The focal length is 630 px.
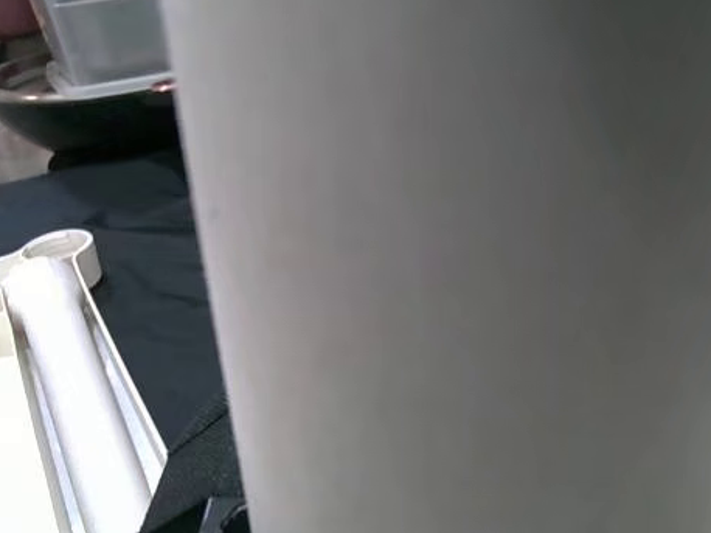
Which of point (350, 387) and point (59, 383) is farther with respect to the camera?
point (59, 383)

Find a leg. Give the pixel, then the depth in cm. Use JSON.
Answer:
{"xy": [494, 244], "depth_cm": 4.6}

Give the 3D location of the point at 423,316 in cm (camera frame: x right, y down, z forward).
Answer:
(0.5, 0.4, 4.9)

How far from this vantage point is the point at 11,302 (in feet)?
1.389

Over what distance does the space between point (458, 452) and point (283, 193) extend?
0.026 metres

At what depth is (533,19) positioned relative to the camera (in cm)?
4.1

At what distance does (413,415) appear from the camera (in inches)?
2.10

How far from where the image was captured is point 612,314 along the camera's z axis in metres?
0.047

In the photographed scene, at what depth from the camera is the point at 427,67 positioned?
0.142 feet

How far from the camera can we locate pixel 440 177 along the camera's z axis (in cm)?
4.5

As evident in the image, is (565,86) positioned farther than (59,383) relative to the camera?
No

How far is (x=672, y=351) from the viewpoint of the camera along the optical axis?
48 mm

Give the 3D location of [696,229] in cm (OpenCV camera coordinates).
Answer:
(2.5, -0.3, 4.5)

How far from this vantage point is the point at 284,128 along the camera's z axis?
46mm
